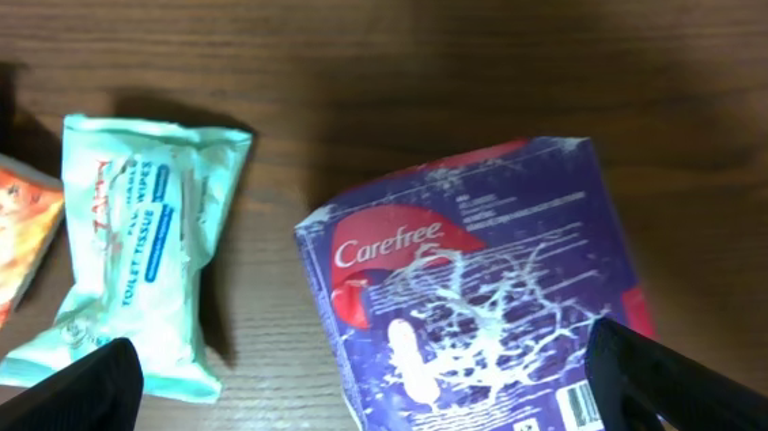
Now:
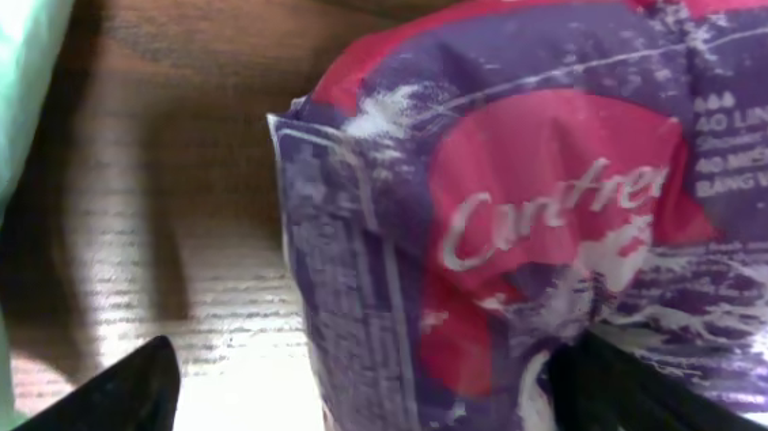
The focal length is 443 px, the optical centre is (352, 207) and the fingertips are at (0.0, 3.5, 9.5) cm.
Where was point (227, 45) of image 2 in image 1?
[297, 195]
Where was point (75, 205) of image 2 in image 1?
[228, 270]
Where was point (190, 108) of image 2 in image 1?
[279, 224]
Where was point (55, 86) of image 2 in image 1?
[227, 218]
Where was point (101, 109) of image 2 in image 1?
[241, 227]
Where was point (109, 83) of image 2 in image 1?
[244, 215]
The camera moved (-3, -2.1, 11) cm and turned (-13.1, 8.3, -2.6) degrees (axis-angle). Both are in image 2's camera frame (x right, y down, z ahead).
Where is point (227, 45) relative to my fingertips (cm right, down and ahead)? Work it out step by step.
Same point in image 1: (297, 195)
Lens distortion: small
Corrected for the turn = (297, 195) rotated by (13.1, -8.3, 2.6) degrees = (230, 85)
Disparity in y = 85 - 45 = 40 px
Pixels from centre = 85 - 207 = -122 px
Depth = (focal length * move down - pixels from centre * move ahead) / disparity = (443 * (-2.1) - (-122) * 11) / 40 = (-930.3 - (-1342)) / 40 = 411.7 / 40 = 10.3 cm
Right of the camera = (x - centre x) * depth / focal length = (227 - 352) * 10.3 / 443 = -2.9 cm
Down from the camera = (y - centre y) * depth / focal length = (45 - 207) * 10.3 / 443 = -3.8 cm
From the fingertips = (right, down, depth) - fingertips = (-2.9, -3.8, 10.3) - (0.0, 3.5, 9.5) = (-2.9, -7.3, 0.8) cm
If I closed now, would that point be between the fingertips? no
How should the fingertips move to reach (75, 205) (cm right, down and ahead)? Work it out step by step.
Same point in image 1: (228, 270)
Lens distortion: small
Corrected for the turn = (228, 270) rotated by (13.1, -8.3, 2.6) degrees = (155, 161)
Disparity in x = 155 - 75 = 80 px
Pixels from centre = 155 - 352 = -197 px
Depth = (focal length * move right - pixels from centre * move ahead) / disparity = (443 * (-3) - (-197) * 11) / 80 = (-1329 - (-2167)) / 80 = 838 / 80 = 10.5 cm
Right of the camera = (x - centre x) * depth / focal length = (75 - 352) * 10.5 / 443 = -6.6 cm
Down from the camera = (y - centre y) * depth / focal length = (205 - 207) * 10.5 / 443 = 0.0 cm
From the fingertips = (right, down, depth) - fingertips = (-6.6, 0.0, 10.5) - (0.0, 3.5, 9.5) = (-6.6, -3.5, 1.0) cm
If I closed now, would that point be between the fingertips? no
